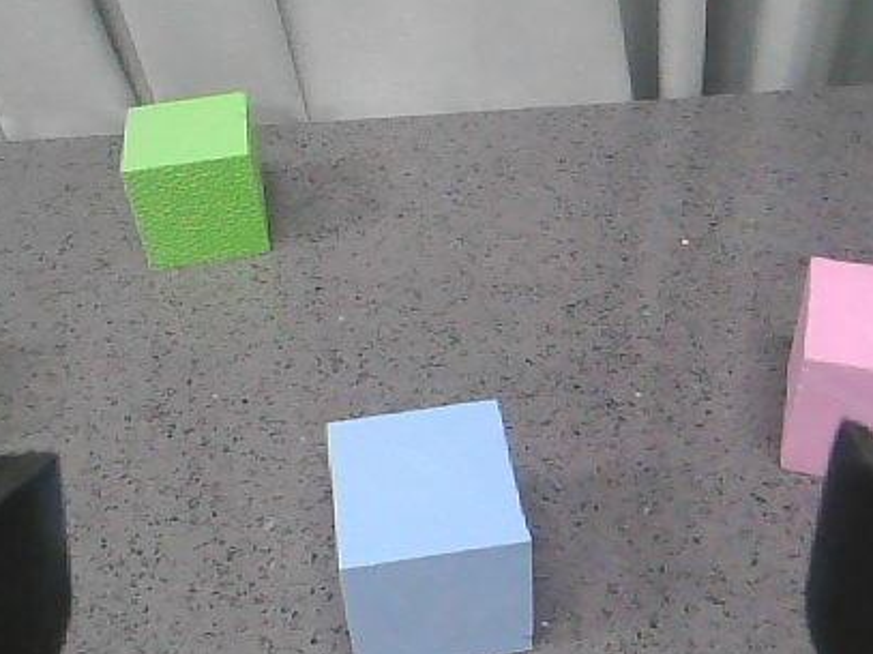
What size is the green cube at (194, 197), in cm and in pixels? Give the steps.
True span ≈ 8.1 cm
Opposite edges: (180, 102), (204, 261)
Span in pixels = √((204 − 180)² + (261 − 102)²) = 161 px
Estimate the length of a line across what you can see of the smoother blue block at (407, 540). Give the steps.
True span ≈ 5.6 cm
Opposite edges: (338, 550), (523, 524)
Span in pixels = √((523 − 338)² + (550 − 524)²) = 187 px
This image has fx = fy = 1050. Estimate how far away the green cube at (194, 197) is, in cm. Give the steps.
Depth = focal length × true span / span in pixels = 1050 × 8.1 / 161 = 52.8 cm
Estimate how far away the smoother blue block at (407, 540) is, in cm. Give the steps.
Depth = focal length × true span / span in pixels = 1050 × 5.6 / 187 = 31.4 cm
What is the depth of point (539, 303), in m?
0.492
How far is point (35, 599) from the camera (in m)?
0.088
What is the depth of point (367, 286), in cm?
51.0
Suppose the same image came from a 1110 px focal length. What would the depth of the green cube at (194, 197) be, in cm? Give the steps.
Depth = focal length × true span / span in pixels = 1110 × 8.1 / 161 = 55.8 cm
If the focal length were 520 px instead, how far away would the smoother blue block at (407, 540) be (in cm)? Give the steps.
Depth = focal length × true span / span in pixels = 520 × 5.6 / 187 = 15.6 cm
